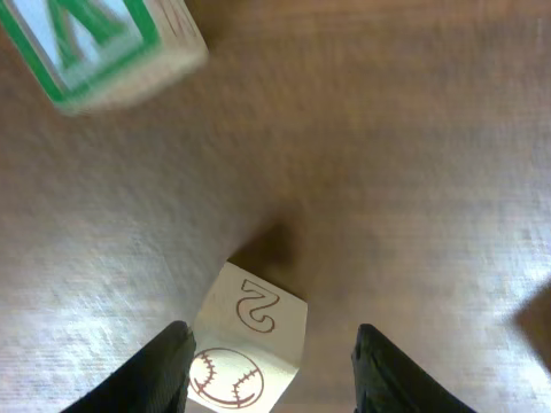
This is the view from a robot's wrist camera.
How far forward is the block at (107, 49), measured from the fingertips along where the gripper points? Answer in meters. 0.010 meters
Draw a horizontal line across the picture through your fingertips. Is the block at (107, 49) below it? no
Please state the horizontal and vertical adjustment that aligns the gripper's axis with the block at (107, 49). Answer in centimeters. 3.3 centimeters left, then 6.9 centimeters up
